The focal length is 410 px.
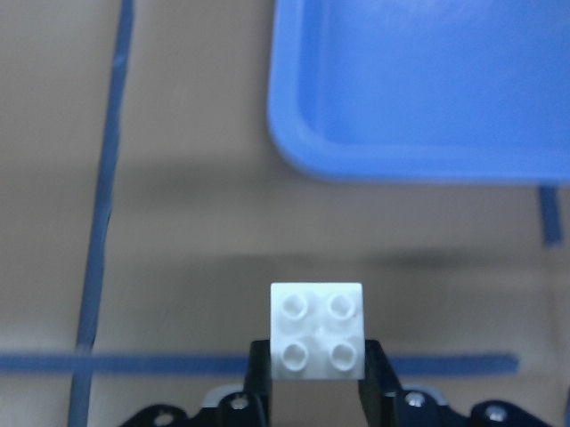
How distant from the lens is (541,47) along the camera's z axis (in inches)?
9.43

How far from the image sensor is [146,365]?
211 mm

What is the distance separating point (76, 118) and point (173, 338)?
14.3cm

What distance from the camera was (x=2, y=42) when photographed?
10.36 inches

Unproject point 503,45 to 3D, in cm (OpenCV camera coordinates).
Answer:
(12.6, -9.8, 24.1)

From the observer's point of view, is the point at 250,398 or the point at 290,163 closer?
the point at 250,398

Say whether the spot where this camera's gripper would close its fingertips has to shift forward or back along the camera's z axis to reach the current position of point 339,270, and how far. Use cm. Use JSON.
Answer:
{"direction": "forward", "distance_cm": 5.4}

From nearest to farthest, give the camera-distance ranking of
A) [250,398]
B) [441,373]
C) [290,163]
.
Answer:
[250,398]
[441,373]
[290,163]

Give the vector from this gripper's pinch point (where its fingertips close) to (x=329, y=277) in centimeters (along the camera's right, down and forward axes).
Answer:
(0.9, -2.5, 5.4)

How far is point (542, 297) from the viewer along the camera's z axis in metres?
0.207

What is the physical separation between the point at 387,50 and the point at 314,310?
6.74 inches

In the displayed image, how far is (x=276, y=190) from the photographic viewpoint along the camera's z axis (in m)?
0.226

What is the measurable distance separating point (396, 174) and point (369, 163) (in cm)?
1.4

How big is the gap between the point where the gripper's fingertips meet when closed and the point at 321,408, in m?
0.057

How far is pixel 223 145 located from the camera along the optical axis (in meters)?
0.236

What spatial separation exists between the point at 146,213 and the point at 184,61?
0.097 meters

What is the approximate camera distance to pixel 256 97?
0.243 meters

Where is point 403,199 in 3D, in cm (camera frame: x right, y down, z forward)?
(6.1, -0.7, 22.1)

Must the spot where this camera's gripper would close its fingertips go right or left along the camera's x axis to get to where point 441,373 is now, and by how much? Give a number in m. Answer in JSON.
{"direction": "right", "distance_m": 0.063}

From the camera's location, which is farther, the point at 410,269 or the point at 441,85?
the point at 441,85

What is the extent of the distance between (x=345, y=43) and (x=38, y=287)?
22.3 centimetres

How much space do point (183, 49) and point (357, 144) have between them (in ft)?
0.403

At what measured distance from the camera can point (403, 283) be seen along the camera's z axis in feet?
0.694

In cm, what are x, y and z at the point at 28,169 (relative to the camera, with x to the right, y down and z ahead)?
(-15.2, -2.5, 24.0)

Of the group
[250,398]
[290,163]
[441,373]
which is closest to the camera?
[250,398]

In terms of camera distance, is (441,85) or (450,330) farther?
(441,85)

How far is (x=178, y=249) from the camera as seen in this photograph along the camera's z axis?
0.734 ft
